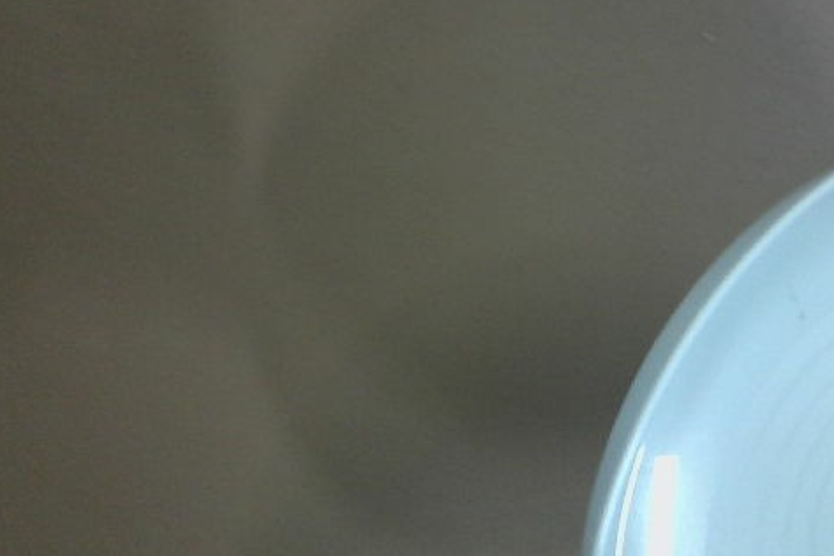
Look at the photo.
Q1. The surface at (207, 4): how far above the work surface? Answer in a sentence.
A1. Relative to the work surface, the height of the surface at (207, 4) is 0.000 meters.

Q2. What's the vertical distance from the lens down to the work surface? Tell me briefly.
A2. The lens's height over the work surface is 0.208 meters.

